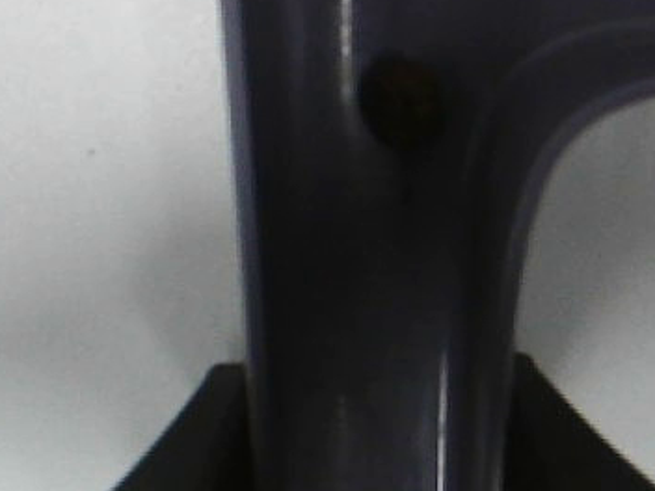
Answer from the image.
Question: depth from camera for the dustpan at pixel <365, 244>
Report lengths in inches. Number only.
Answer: 4.5

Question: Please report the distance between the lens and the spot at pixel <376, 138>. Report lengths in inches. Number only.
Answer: 4.3

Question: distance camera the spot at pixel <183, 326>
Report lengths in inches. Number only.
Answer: 5.1

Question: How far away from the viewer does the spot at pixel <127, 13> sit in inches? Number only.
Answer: 4.4

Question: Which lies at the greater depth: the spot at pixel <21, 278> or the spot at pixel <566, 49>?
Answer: spot at pixel <21, 278>

